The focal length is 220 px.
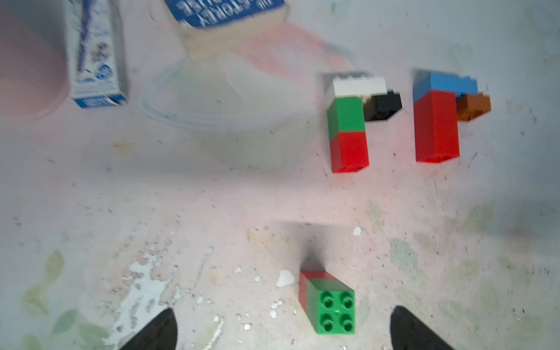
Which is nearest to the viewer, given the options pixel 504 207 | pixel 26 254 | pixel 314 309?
pixel 314 309

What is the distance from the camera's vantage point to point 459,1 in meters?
0.332

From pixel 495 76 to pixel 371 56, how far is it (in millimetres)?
187

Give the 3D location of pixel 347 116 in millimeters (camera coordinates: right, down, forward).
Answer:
(76, -60, 248)

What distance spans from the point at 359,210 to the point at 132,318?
26.9cm

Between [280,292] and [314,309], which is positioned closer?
[314,309]

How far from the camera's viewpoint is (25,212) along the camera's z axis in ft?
0.750

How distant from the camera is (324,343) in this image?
0.774 feet

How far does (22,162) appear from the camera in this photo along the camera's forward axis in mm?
236

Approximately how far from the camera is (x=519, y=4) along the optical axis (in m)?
0.343

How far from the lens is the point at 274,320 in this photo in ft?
0.770

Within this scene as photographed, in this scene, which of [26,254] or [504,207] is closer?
[26,254]

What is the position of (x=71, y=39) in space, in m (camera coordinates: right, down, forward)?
(-0.223, -0.136, 0.247)

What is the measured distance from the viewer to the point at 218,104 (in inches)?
10.51

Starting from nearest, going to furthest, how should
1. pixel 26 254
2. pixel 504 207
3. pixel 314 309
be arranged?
pixel 314 309 < pixel 26 254 < pixel 504 207

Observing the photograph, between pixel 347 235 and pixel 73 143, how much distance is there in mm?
318

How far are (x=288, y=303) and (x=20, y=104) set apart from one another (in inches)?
13.54

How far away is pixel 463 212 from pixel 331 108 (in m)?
0.212

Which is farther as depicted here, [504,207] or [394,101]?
[504,207]

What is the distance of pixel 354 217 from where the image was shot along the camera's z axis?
26.2 centimetres

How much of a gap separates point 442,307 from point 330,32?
1.154ft

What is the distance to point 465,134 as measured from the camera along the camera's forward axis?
0.297 meters

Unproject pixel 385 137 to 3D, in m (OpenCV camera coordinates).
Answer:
(0.135, -0.044, 0.283)
